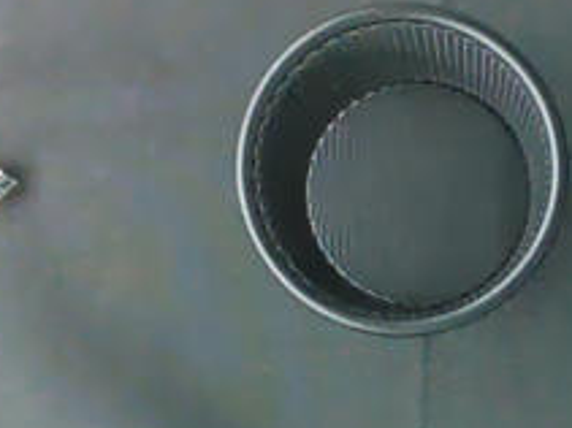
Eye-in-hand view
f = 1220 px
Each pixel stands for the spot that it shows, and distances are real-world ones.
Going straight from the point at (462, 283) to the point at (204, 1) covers 13.2 centimetres.
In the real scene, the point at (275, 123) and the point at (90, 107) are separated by 11.0 centimetres, point to point.
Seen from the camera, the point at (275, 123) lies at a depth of 35.5 centimetres.
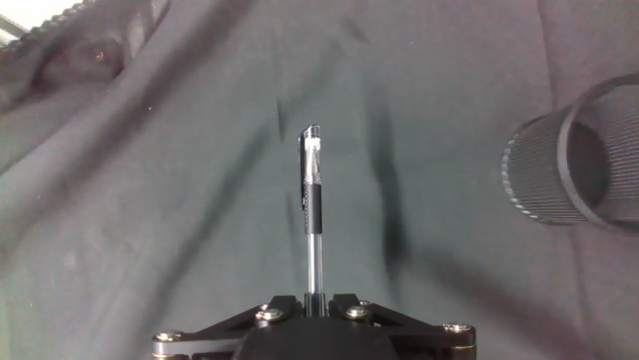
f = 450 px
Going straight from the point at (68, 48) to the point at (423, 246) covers 29.6 centimetres.
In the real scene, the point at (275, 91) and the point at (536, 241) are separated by 23.0 centimetres, point to point.
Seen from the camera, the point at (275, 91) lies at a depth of 35.4 centimetres.
